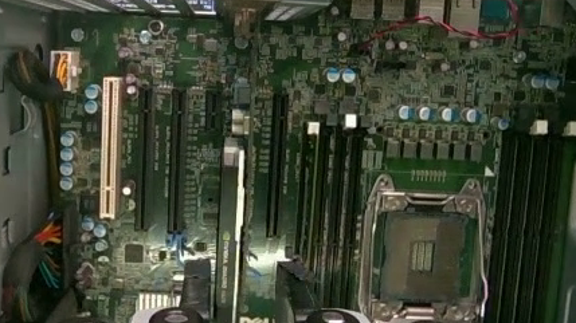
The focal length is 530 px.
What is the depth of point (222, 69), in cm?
32.4
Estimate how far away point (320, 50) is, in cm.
32.2
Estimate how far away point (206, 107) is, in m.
0.324
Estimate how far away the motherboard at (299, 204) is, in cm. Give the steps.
Real span ≈ 26.6 cm
Edge pixels: (74, 212), (498, 197)
Apparent span = sqrt((498 - 74)^2 + (212 - 197)^2) = 424 px
Distance = focal length * real span / apparent span = 530 * 26.6 / 424 = 33.2 cm
